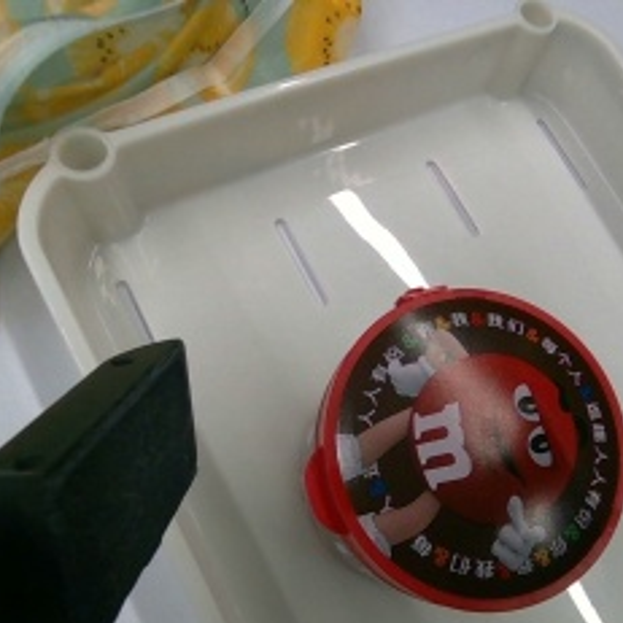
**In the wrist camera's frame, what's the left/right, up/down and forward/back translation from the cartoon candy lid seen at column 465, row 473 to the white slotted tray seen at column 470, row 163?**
right: 18 mm, up: 92 mm and forward: 119 mm

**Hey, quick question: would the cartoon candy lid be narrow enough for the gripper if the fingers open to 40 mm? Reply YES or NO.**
NO

